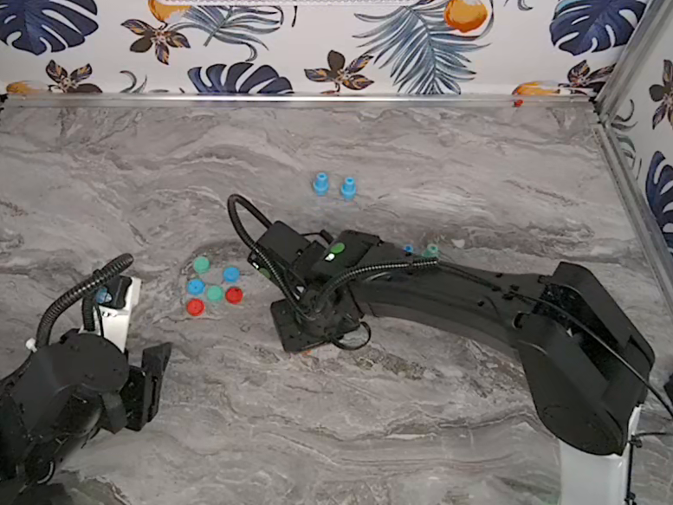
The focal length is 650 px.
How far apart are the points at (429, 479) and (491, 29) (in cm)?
75.2
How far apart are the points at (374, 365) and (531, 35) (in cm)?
66.1
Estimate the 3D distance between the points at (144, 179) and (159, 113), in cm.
16.0
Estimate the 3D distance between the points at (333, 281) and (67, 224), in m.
0.600
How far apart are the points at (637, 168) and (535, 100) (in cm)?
22.1
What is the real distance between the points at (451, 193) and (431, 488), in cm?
48.0
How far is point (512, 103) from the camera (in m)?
1.270
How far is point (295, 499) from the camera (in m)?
0.806
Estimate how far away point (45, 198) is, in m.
1.101
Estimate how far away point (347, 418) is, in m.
0.868
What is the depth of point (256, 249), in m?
0.724
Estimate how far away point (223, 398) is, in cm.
88.7
